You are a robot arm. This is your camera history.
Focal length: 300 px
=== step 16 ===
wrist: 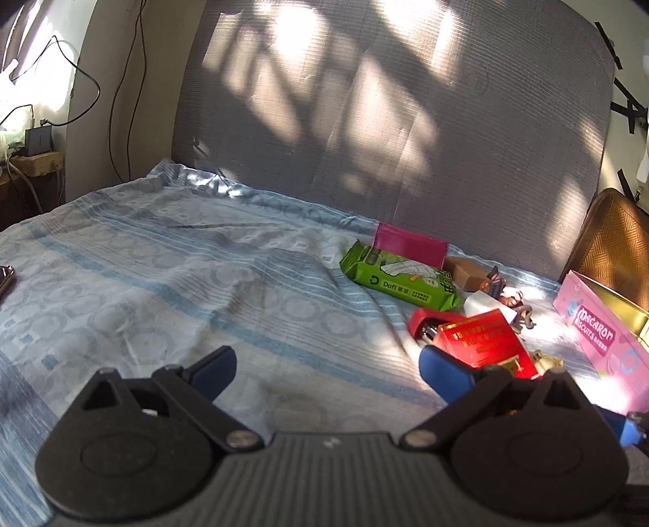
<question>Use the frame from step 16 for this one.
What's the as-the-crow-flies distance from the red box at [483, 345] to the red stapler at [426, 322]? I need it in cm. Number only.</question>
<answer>6.1</answer>
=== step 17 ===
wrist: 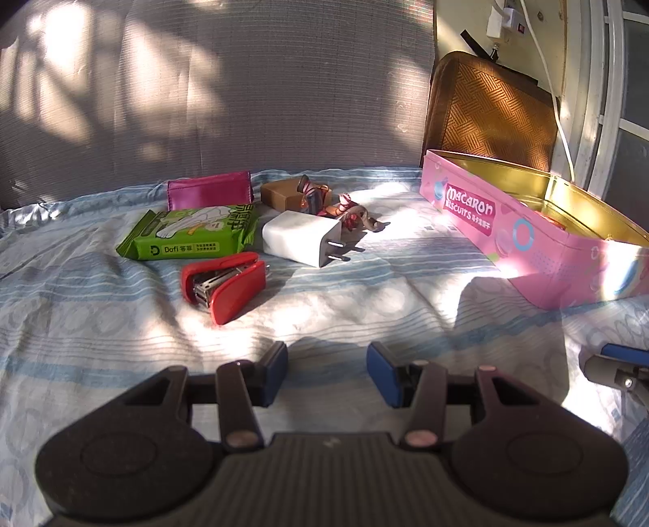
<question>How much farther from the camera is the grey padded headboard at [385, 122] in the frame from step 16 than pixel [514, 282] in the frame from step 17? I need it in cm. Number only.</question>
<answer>17.4</answer>
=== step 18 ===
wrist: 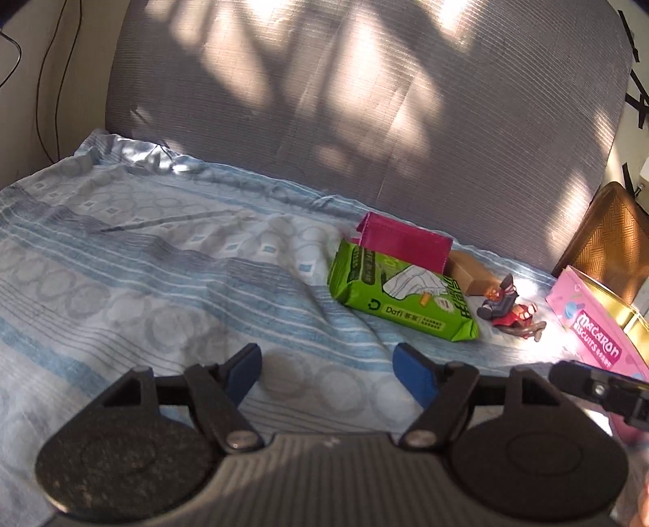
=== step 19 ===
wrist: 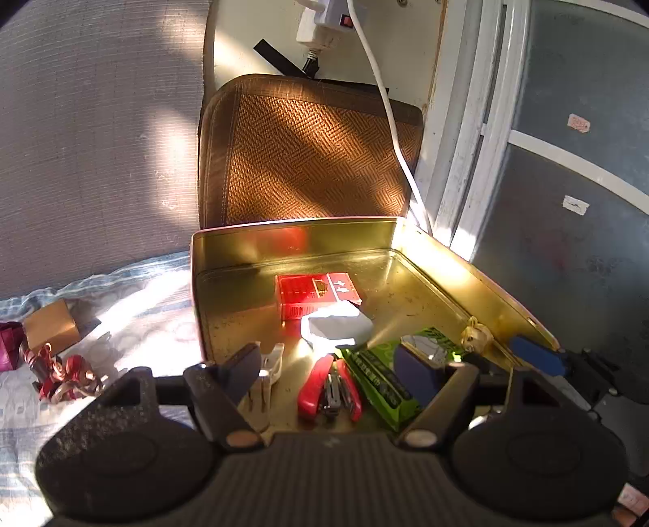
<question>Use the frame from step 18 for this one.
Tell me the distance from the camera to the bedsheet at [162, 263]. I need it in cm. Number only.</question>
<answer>19.7</answer>
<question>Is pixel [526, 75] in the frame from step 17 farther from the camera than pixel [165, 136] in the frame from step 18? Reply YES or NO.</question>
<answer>YES</answer>
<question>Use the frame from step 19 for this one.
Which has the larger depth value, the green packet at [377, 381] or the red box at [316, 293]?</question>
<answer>red box</answer>
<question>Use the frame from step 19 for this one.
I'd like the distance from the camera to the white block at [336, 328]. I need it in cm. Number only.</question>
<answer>28.3</answer>
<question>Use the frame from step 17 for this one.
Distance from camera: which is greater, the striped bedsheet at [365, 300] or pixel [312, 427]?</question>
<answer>striped bedsheet at [365, 300]</answer>
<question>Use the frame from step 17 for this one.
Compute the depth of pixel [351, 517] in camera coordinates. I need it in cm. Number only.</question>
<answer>3.9</answer>
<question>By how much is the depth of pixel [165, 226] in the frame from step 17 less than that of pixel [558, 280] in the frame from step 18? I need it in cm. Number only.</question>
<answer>14.9</answer>
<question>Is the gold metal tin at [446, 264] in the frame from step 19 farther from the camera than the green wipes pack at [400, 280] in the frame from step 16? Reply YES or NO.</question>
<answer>YES</answer>
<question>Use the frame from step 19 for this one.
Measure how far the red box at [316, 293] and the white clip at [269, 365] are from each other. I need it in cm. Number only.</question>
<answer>10.4</answer>
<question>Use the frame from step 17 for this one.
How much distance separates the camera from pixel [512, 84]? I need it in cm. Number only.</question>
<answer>38.5</answer>
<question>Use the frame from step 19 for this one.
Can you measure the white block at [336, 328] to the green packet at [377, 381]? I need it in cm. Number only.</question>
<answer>7.4</answer>
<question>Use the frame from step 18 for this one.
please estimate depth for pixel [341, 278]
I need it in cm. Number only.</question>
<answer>22.6</answer>
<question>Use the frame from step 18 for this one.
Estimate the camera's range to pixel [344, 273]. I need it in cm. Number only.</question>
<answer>22.8</answer>
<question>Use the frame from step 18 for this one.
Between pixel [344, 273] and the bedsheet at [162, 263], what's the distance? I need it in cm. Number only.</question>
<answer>13.7</answer>
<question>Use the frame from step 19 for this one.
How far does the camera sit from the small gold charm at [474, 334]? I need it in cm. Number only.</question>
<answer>29.3</answer>
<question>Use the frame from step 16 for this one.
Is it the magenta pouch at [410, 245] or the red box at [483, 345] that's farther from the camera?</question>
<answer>magenta pouch</answer>
